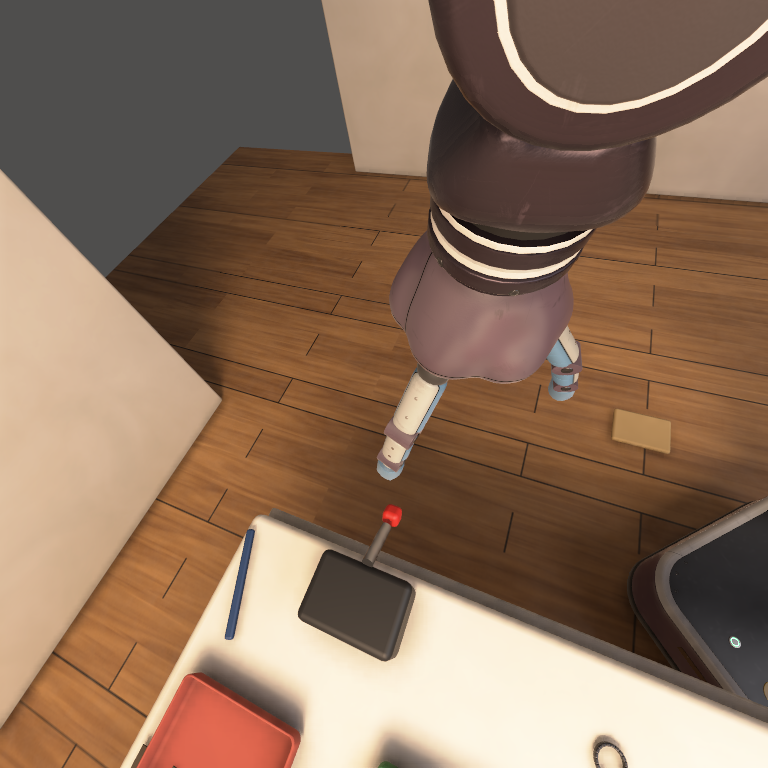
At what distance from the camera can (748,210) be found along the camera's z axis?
6.120ft

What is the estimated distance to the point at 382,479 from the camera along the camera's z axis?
1393 millimetres

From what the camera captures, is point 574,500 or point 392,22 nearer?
point 574,500

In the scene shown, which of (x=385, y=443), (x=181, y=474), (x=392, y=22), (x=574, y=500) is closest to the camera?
(x=385, y=443)

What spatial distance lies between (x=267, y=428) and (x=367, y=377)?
1.517ft

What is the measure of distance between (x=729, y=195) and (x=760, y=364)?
1024mm

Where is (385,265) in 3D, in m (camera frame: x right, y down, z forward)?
(0.008, -0.620, 2.016)

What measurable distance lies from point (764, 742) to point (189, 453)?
1.665m

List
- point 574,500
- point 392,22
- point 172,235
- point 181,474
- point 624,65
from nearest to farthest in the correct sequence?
point 624,65
point 574,500
point 181,474
point 392,22
point 172,235

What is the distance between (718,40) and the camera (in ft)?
0.201

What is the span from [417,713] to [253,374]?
1483 mm

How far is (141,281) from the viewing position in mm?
2236

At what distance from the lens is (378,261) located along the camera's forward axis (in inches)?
80.35

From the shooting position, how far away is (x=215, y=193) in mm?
2663

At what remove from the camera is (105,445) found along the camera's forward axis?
122.9 cm

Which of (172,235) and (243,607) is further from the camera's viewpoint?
(172,235)

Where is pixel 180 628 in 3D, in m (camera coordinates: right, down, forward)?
(-0.645, 0.775, 1.221)

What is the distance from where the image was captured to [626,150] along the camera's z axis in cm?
8.8

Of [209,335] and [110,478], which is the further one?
[209,335]

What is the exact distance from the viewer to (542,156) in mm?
91

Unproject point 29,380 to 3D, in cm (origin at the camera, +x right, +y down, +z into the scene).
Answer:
(-91.4, -0.9, 99.4)

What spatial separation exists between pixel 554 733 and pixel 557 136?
613 millimetres

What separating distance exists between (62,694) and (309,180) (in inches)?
108.07
